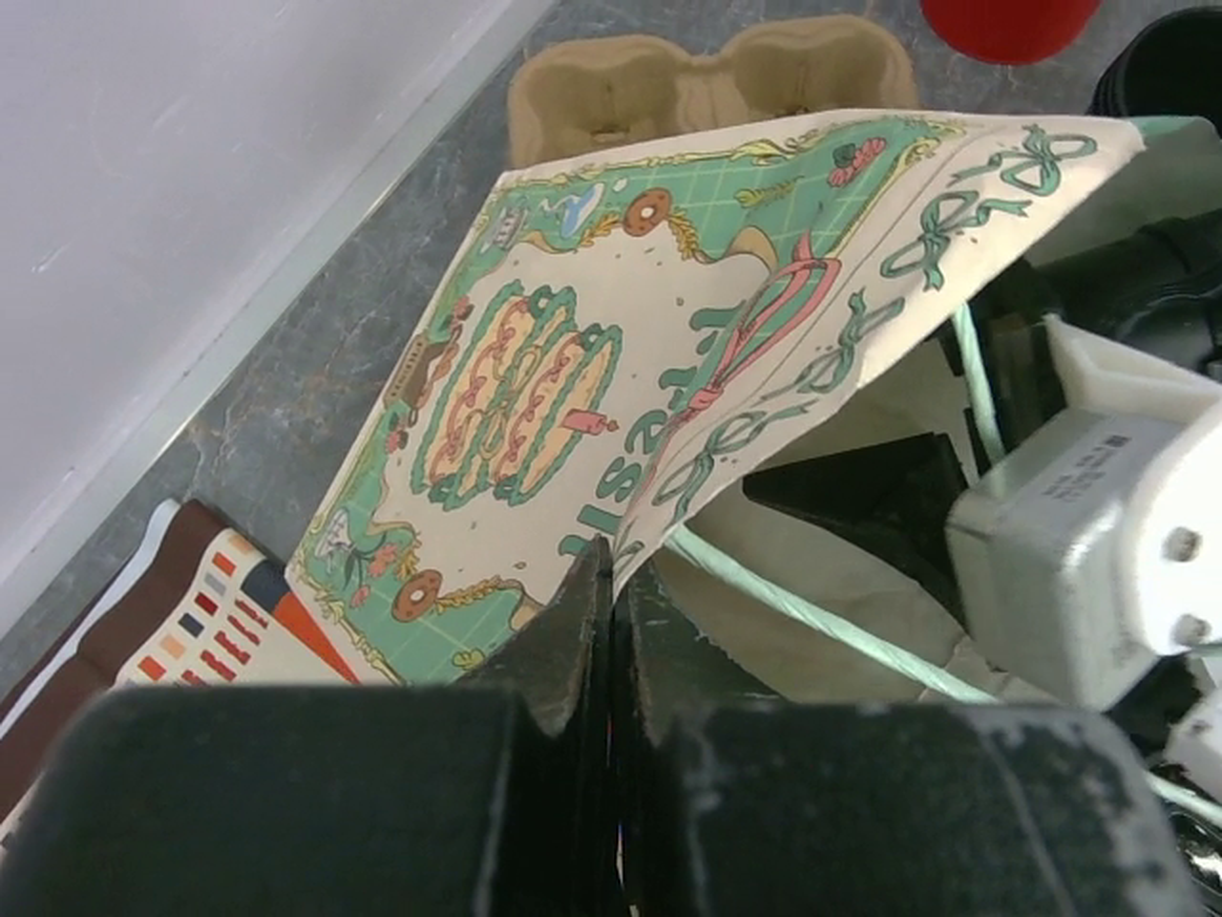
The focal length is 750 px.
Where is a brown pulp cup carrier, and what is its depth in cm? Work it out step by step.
Location: (600, 94)
Endpoints: (509, 110), (903, 50)
Size in the image = √((903 - 509)² + (110 - 50)²) = 399 px
Real size ≈ 21.1 cm
Distance from the camera = focal length × real size / size in the image = 750 × 21.1 / 399 = 39.7 cm
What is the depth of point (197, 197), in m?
0.381
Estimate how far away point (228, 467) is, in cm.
42.0
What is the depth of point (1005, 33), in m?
0.436
